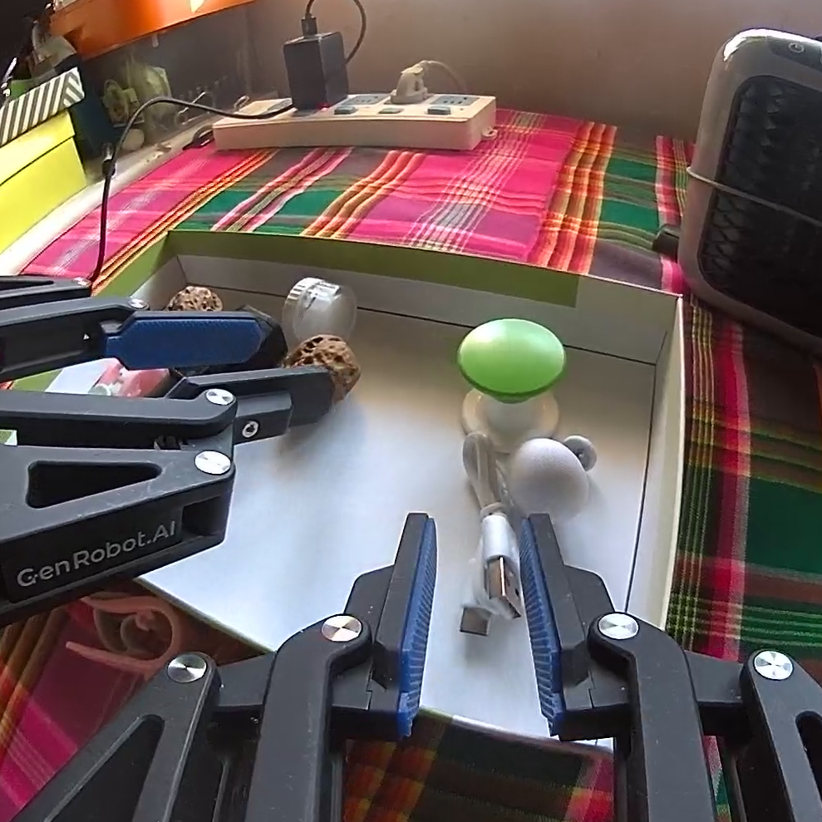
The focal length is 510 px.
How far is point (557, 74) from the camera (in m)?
0.434
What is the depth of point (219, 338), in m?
0.157
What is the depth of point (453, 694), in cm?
11.7
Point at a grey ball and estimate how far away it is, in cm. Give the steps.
Pixel: (550, 484)
Edge pixels: (506, 469), (589, 485)
Span in the image = sqrt((589 - 506)^2 + (485 - 469)^2) = 85 px
Real span ≈ 2.3 cm
Distance from the camera = focal length * real span / span in the image = 510 * 2.3 / 85 = 13.8 cm
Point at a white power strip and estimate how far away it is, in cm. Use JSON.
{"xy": [356, 125], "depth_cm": 35.2}
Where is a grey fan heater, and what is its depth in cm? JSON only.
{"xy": [820, 194], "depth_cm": 15.0}
